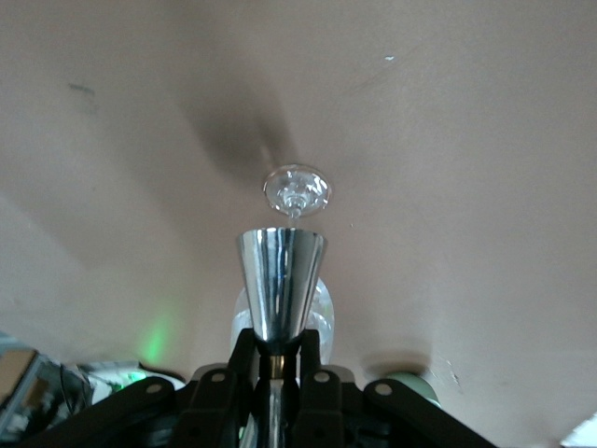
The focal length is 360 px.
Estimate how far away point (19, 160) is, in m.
0.354
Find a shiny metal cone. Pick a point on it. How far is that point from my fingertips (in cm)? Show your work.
Where the fingertips would meet: at (278, 364), depth ≈ 16.4 cm
Shiny metal cone: at (281, 259), depth ≈ 14.6 cm
Forward = object depth - fingertip depth = 14.6 - 16.4 = -1.8 cm
Right of the fingertips ≈ 0.2 cm
Down from the fingertips ≈ -5.0 cm
Distance = √(forward² + right² + down²) = √((-1.8)² + 0.2² + (-5.0)²) = 5.3 cm
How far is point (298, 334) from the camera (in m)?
0.145
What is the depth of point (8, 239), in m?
0.455
